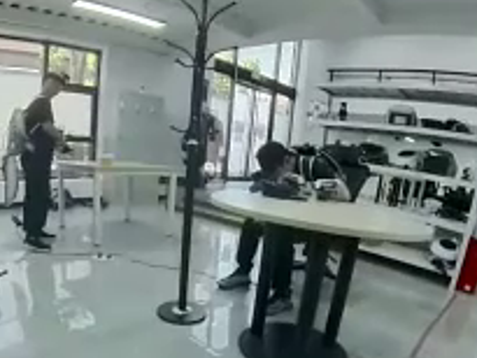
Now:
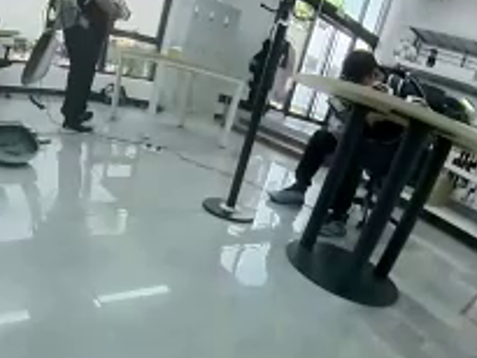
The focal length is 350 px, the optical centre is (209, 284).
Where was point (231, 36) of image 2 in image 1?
[159, 121]
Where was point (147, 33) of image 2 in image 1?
[81, 134]
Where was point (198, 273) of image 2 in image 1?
out of view
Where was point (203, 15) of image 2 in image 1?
[129, 108]
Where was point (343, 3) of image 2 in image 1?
[257, 64]
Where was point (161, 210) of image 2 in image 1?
[121, 329]
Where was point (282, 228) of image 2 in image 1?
[233, 319]
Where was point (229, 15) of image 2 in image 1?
[153, 103]
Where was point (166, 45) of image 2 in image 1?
[100, 146]
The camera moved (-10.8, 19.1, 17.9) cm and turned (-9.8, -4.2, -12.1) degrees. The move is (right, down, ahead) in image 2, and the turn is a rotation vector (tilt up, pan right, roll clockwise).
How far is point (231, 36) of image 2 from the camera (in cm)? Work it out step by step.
In image 1: (159, 121)
Lens distortion: too large to triangulate
Depth ≈ 465.2 cm
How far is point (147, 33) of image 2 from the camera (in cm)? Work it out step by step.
In image 1: (81, 134)
Lens distortion: too large to triangulate
Depth ≈ 453.1 cm
